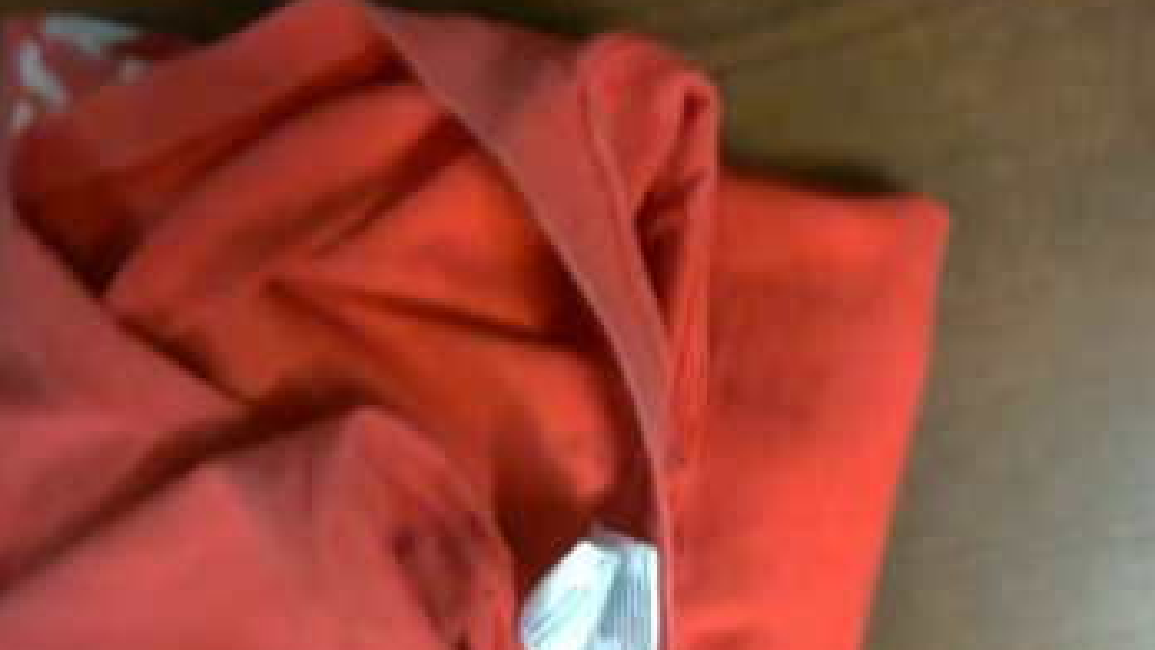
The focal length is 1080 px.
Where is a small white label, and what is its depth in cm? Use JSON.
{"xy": [592, 608], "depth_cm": 24.1}
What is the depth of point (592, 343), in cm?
24.9
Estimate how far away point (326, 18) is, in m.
0.24
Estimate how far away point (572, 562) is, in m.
0.24
